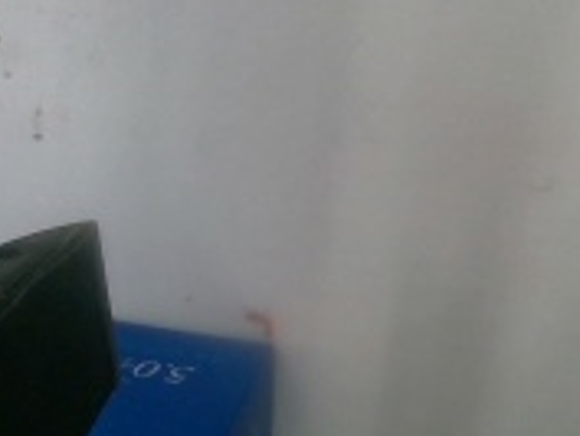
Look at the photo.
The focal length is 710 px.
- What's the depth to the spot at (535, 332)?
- 22.2 centimetres
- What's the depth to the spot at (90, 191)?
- 24.2 centimetres
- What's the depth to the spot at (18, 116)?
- 24.0 centimetres
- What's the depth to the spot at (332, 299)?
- 23.4 centimetres
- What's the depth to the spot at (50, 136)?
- 23.9 centimetres
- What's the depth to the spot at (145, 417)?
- 19.8 centimetres
